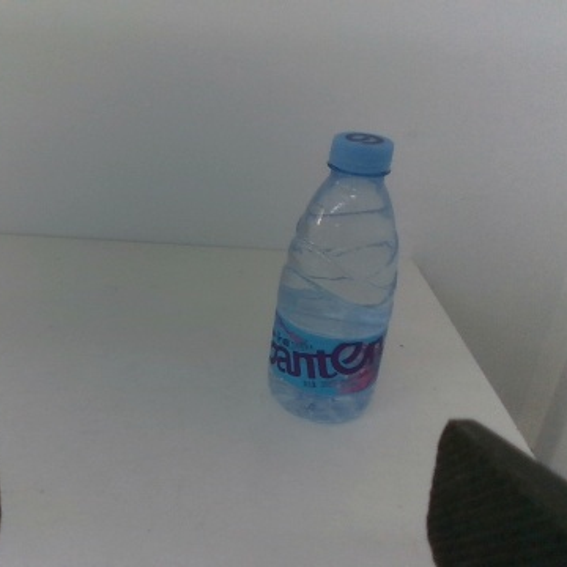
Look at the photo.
Query: Can you estimate how long the bottle is?
Result: approximately 16.2 cm
Query: I'm curious how wide the bottle is.
Result: approximately 5.8 cm
